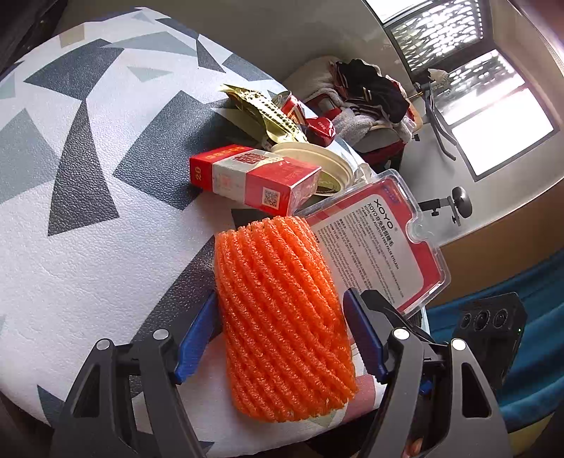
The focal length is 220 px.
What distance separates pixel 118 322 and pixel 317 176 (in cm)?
17.1

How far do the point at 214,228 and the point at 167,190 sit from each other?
0.155ft

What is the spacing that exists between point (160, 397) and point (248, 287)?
7.1cm

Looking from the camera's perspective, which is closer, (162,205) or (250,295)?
(250,295)

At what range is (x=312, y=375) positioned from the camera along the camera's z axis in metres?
0.09

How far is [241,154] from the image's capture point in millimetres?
165

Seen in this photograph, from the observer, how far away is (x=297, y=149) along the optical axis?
187 mm

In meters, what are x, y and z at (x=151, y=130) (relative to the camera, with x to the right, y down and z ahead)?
(-0.114, -0.092, 0.151)

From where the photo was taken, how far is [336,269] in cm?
15.2

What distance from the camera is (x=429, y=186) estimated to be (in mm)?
1302

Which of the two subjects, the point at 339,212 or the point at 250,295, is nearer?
the point at 250,295

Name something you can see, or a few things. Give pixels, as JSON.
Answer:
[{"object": "orange foam net", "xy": [282, 310]}, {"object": "patterned tabletop", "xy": [88, 176]}, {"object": "clear plastic pack", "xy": [374, 240]}]

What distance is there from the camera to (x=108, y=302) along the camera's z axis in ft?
0.30

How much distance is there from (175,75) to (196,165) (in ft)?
0.56

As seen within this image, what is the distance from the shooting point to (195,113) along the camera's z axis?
195 millimetres

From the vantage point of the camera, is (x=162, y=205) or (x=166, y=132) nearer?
(x=162, y=205)

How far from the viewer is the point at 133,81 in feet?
0.48

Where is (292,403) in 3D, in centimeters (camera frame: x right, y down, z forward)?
(0.6, 7.9, 7.9)
